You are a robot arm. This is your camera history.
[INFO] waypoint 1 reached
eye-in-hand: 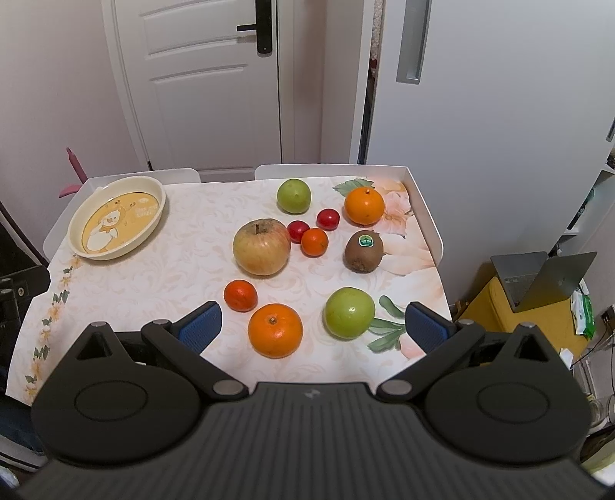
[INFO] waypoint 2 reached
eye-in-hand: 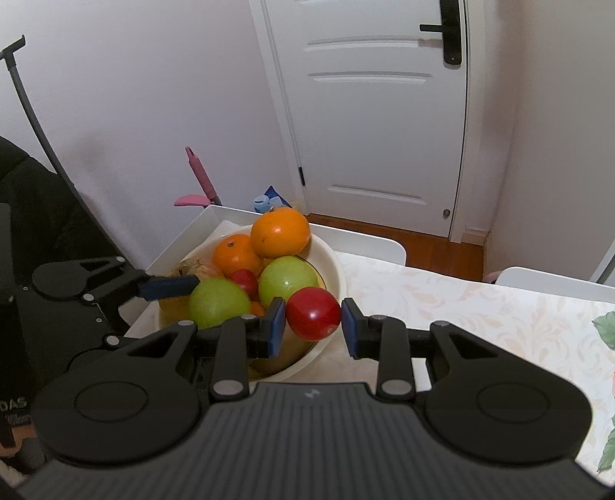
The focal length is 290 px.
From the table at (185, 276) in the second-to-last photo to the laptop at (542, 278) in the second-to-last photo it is 31.9 inches.
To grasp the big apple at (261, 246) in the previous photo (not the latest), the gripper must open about 2.8 inches.
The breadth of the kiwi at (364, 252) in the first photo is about 1.9 inches.
